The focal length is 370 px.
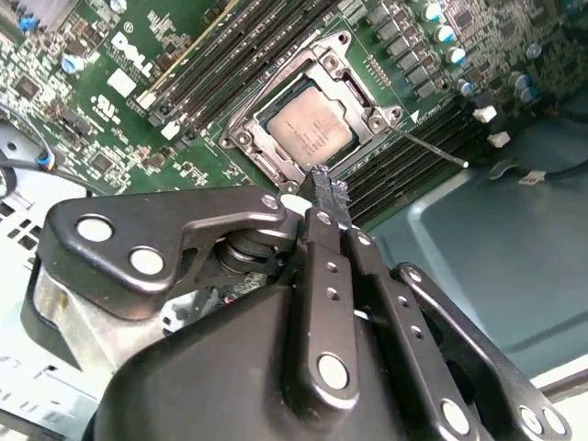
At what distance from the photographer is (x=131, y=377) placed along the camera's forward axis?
0.176 ft

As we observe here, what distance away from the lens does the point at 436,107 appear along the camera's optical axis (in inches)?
8.93

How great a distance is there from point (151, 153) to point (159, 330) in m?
0.194

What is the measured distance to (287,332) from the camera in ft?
0.245

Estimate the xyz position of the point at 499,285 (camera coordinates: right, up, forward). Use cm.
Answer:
(10.3, -3.3, 18.0)

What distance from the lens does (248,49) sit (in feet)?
0.672

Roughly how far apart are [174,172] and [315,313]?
201mm

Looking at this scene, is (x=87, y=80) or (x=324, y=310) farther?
(x=87, y=80)

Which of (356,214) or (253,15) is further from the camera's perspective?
(356,214)

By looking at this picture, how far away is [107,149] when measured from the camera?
0.238 meters

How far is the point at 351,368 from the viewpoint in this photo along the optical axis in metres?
0.065

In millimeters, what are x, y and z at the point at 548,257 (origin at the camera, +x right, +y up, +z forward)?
(122, -19, 172)

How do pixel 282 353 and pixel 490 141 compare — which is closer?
pixel 282 353

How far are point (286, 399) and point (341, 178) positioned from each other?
7.97 inches

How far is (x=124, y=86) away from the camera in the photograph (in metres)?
0.218

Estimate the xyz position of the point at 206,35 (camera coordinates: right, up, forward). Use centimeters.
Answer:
(-4.7, 10.0, 19.8)

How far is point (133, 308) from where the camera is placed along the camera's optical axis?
0.220ft

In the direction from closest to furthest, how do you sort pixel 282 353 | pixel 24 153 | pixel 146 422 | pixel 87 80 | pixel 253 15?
pixel 146 422
pixel 282 353
pixel 253 15
pixel 87 80
pixel 24 153

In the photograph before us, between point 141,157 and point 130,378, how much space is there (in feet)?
0.700

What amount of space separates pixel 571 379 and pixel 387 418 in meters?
0.106

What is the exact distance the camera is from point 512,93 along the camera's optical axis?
0.222m

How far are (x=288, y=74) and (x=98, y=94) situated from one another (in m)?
0.116

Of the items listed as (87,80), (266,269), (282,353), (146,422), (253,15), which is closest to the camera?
(146,422)
